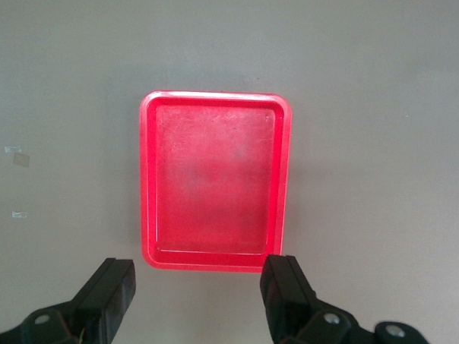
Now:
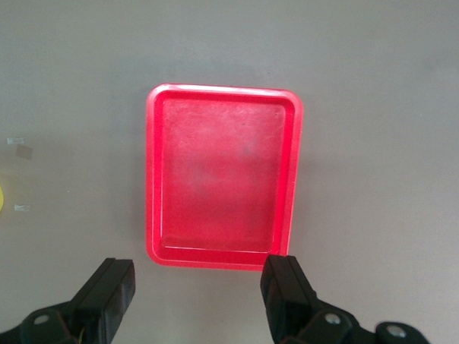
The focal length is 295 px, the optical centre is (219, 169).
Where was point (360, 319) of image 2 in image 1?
[359, 319]
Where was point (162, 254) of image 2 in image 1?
[158, 258]
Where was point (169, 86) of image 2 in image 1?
[161, 93]
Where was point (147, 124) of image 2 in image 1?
[141, 130]
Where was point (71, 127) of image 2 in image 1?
[67, 134]
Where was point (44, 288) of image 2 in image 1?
[42, 295]
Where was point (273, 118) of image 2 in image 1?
[263, 121]
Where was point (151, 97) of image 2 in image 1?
[144, 104]
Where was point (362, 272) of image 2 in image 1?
[355, 272]
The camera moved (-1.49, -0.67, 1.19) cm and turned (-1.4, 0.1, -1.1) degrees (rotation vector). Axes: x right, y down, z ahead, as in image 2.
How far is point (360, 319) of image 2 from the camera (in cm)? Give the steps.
Match in image 1: (359, 319)
Lens distortion: small
With the camera's turn undone = (359, 319) rotated by (1.4, -0.1, 1.1) degrees = (354, 313)
Parallax in x = 354 - 360 = -6 px, too small to triangulate
Depth ≈ 60.8 cm
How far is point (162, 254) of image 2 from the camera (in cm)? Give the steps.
Match in image 1: (158, 258)
Lens distortion: small
With the camera's turn undone = (158, 258) rotated by (1.4, -0.1, 1.1) degrees = (156, 249)
Parallax in x = 156 - 162 = -6 px, too small to triangulate
Depth ≈ 55.9 cm
